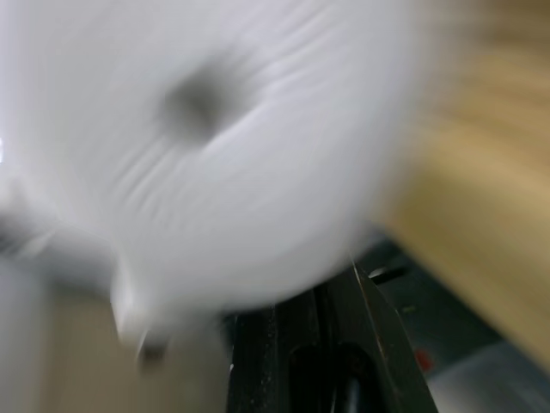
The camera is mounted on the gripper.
The camera is separated from pixel [312, 65] by 0.077 m.
In camera coordinates, pixel [344, 287] has a depth of 0.068 m.
Pixel [108, 111] appears at a camera distance of 0.077 m.
In camera coordinates, pixel [99, 157] has a depth of 0.082 m.
Straight-line distance, pixel [312, 65] to pixel [108, 111]: 0.048 m.
